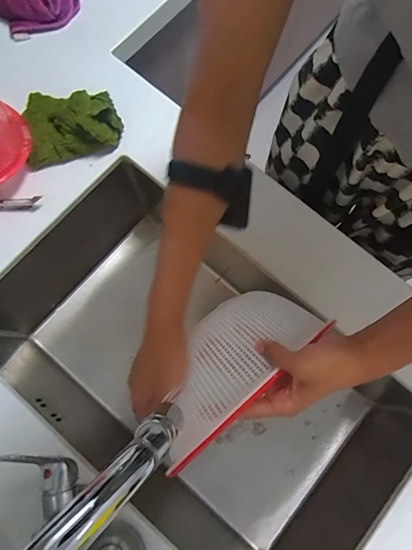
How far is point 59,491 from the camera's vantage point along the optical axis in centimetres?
44.5

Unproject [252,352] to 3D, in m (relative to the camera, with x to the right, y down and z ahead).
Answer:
(0.048, 0.078, 0.398)

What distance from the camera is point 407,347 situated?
13.61 inches

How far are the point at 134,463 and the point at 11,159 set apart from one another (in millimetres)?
468

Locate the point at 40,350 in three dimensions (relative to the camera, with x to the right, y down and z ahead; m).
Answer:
(-0.310, 0.142, 0.765)

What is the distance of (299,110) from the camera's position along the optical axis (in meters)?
0.565

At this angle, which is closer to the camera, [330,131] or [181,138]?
[181,138]

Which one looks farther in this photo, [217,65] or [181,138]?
[181,138]

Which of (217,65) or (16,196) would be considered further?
(16,196)

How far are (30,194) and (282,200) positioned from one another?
1.246 feet

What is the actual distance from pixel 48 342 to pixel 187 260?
0.523m

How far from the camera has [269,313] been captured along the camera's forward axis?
0.438 meters

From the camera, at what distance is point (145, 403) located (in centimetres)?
40.0

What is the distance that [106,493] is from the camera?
222 millimetres

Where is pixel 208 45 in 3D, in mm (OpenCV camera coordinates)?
(3, -174, 297)

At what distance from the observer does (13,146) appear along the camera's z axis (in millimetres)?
553

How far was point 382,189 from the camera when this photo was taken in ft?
1.829

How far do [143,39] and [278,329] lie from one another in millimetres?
581

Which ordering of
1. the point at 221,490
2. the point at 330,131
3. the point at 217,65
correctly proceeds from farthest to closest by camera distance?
the point at 221,490 > the point at 330,131 > the point at 217,65

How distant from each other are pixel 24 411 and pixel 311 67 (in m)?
0.600

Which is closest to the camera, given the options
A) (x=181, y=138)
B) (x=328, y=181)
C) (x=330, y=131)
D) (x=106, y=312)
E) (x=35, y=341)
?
(x=181, y=138)

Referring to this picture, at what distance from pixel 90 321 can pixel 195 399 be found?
521 mm

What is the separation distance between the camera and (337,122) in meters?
0.488
